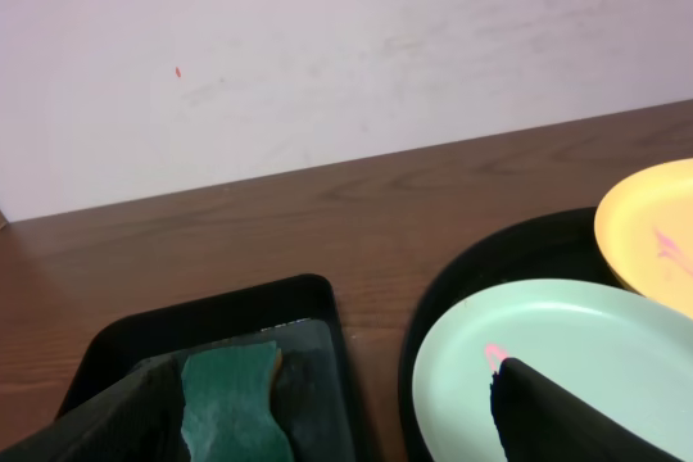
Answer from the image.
between the green sponge located at (230, 430) and the yellow plate located at (670, 220), the one closer to the fingertips is the green sponge.
Vertical direction in the photo, the green sponge located at (230, 430) to the round tray located at (544, 248): up.
Since the yellow plate located at (670, 220) won't move, the round tray located at (544, 248) must go to the right in the image to meet it.
Along the camera's depth axis, the green sponge located at (230, 430) relative to the round tray located at (544, 248) is closer.
